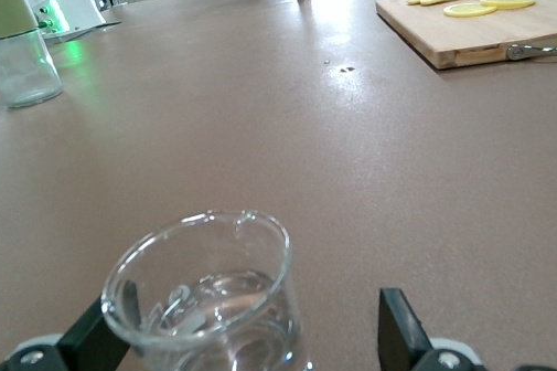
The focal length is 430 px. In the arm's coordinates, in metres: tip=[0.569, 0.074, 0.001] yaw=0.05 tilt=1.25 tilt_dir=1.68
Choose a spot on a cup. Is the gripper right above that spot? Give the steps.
Cup: pixel (200, 296)
Spot straight below the gripper: (259, 296)
Error right in the picture ≈ -0.021 m
Error up in the picture ≈ -0.002 m
Picture right, in the arm's axes = (cos(yaw), sin(yaw)) = (cos(0.05), sin(0.05)) = (0.999, 0.050)
Picture up, in the arm's axes = (-sin(yaw), cos(yaw)) = (-0.050, 0.999)
Move = error right * picture right + error up * picture up = -0.021 * (0.999, 0.050) + (-0.002) * (-0.050, 0.999) = (-0.021, -0.003) m
Goal = tip + move = (0.569, 0.074) + (-0.021, -0.003) = (0.548, 0.071) m
Distance to move = sqrt((-0.021)^2 + (-0.003)^2) = 0.021 m
Lined up (within 0.02 m)? 0.021 >= 0.02, so no
